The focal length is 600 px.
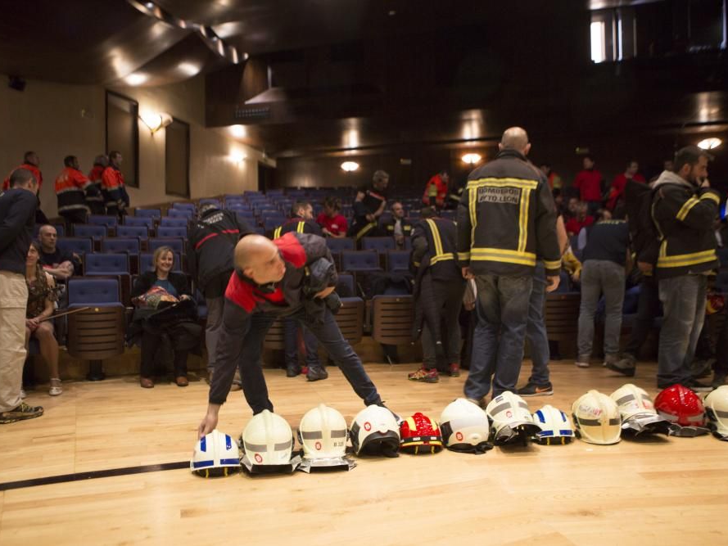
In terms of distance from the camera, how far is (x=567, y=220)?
8696 millimetres

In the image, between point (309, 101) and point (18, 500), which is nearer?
point (18, 500)

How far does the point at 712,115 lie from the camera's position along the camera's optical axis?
40.5 feet

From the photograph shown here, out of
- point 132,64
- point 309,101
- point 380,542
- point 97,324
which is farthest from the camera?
point 309,101

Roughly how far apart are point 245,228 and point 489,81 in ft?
31.6

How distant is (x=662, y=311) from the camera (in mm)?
5128

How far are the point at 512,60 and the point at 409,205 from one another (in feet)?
14.1

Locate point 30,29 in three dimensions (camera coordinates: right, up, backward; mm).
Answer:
(-4199, 3064, -7443)

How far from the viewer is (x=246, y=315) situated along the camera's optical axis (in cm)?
240

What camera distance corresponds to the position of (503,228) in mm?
3137

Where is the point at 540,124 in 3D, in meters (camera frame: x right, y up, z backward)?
(3.83, 3.25, -13.19)

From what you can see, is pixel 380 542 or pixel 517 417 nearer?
pixel 380 542

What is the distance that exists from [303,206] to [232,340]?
7.95 feet

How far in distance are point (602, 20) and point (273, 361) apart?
35.6 feet

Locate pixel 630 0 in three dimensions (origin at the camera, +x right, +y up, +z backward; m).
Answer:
(4.85, 4.96, -11.06)

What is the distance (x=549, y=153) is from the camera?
14.7 m

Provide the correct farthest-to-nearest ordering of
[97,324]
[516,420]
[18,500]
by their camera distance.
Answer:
[97,324] > [516,420] > [18,500]

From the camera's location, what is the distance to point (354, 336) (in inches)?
195

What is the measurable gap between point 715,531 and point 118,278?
4476mm

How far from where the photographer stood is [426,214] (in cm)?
479

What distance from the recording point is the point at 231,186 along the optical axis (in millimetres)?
14912

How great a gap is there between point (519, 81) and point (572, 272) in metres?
8.04
